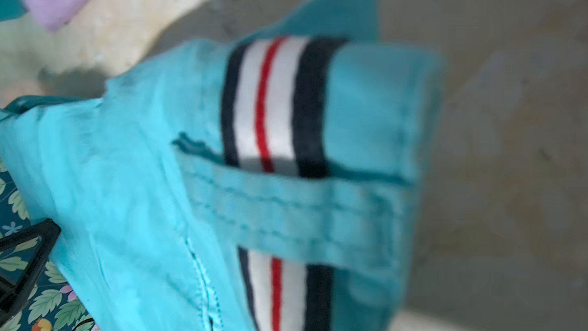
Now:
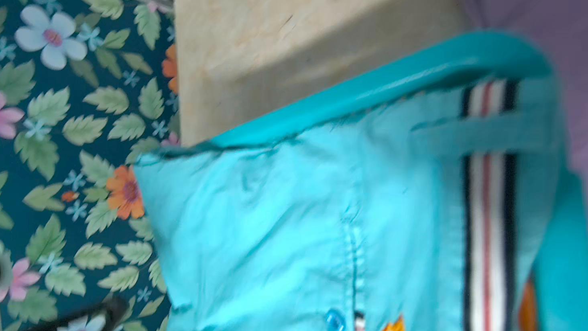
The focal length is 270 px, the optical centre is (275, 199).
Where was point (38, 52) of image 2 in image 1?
out of view
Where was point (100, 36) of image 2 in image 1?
out of view
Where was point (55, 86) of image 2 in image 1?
out of view
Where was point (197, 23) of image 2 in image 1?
out of view
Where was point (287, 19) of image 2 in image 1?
out of view
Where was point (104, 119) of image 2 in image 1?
out of view
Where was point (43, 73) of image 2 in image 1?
out of view
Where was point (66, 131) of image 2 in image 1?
out of view
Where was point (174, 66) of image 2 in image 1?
out of view
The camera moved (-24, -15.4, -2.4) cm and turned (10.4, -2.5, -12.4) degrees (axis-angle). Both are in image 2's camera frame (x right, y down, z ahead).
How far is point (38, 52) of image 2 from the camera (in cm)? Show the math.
In image 1: out of view, so can't triangulate
Depth ≈ 43.2 cm
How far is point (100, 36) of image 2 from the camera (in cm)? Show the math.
In image 1: out of view, so can't triangulate
Depth ≈ 48.5 cm
